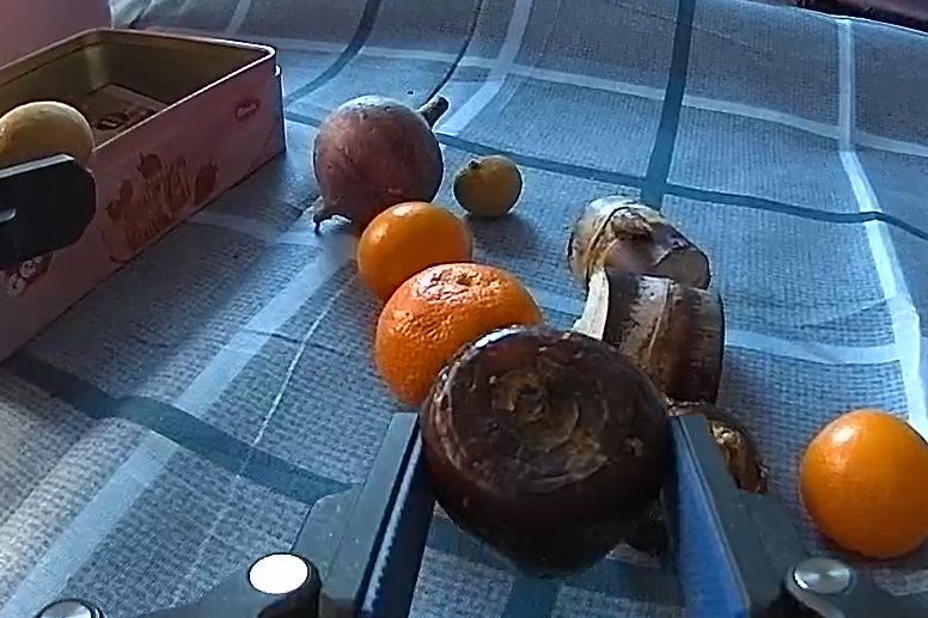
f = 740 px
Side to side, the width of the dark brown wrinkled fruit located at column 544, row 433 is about 37 mm.
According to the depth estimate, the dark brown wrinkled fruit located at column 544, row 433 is 106 mm from the camera.
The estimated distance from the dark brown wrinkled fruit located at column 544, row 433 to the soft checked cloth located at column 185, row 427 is 123 mm.
